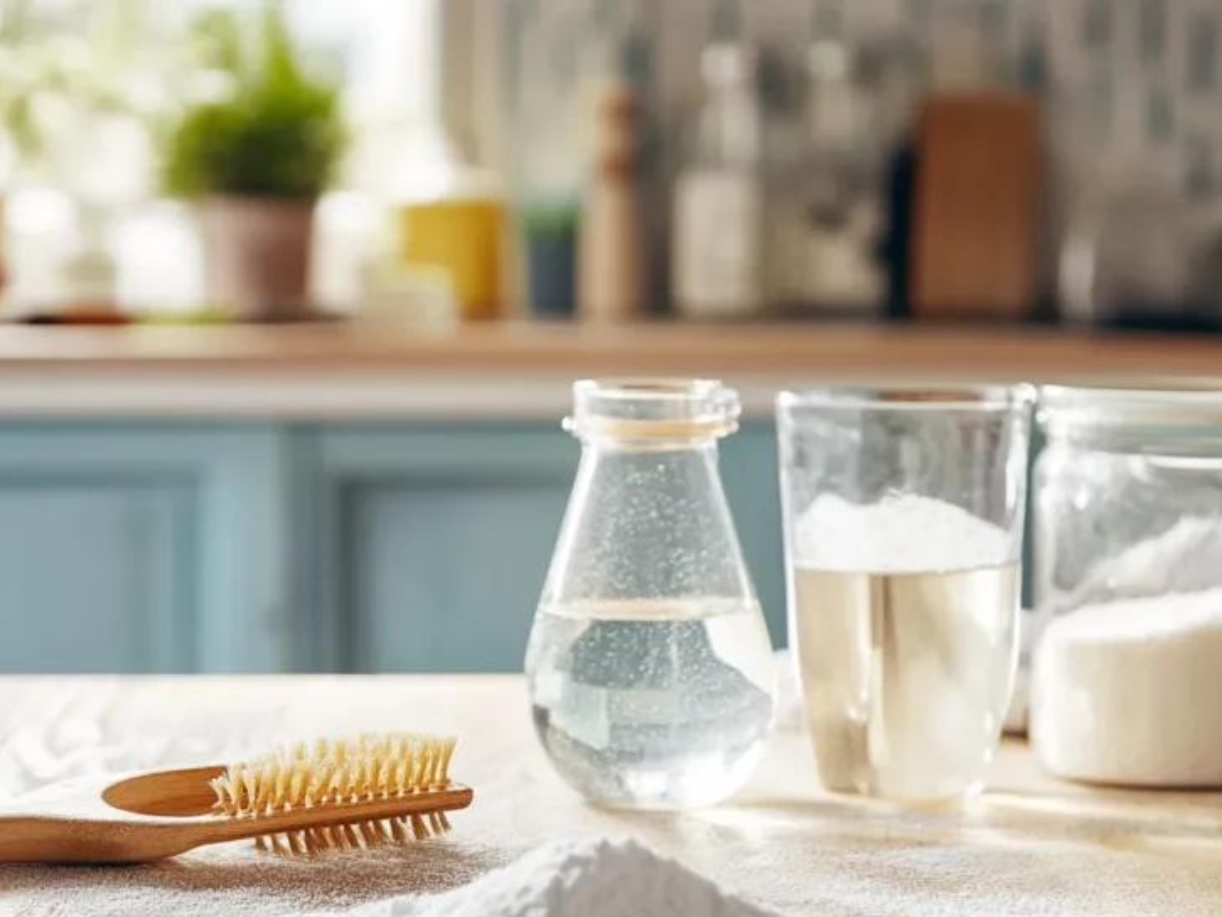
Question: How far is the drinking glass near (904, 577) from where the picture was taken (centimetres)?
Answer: 108.9 cm from the camera.

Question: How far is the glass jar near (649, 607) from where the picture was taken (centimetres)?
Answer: 107.0 cm from the camera.

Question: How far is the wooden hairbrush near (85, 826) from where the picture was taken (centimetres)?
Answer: 102.2 cm from the camera.

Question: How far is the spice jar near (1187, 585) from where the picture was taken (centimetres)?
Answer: 113.5 cm from the camera.

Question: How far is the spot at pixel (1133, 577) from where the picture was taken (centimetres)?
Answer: 113.8 cm from the camera.

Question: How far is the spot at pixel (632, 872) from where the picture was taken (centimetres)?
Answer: 90.6 cm from the camera.

